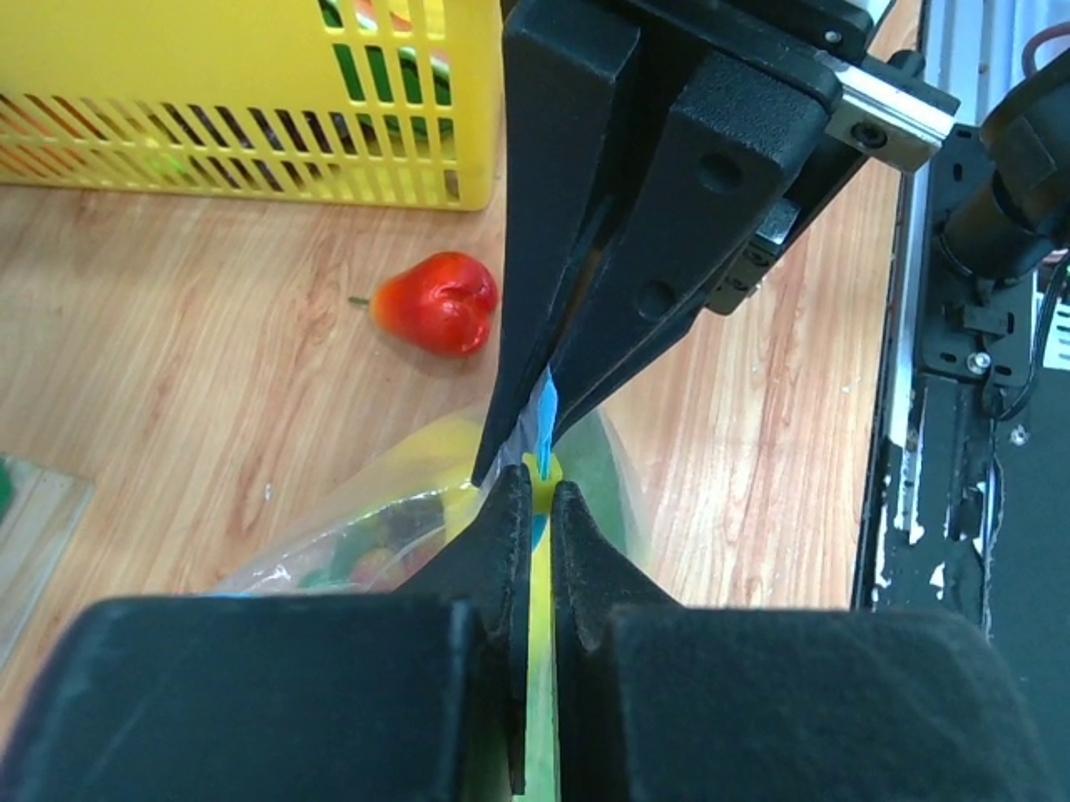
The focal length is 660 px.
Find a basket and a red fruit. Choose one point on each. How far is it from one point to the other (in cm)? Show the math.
Basket: pixel (343, 101), depth ≈ 33.7 cm
Red fruit: pixel (440, 304), depth ≈ 37.4 cm
Difference in the image plane ≈ 11.1 cm
Depth difference = 37.4 − 33.7 = 3.7 cm
Total distance = √(difference in the image plane² + depth difference²) = √(11.1² + 3.7²) = 11.7 cm
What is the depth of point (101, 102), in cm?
35.1
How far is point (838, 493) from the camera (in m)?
0.399
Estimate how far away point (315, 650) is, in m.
0.033
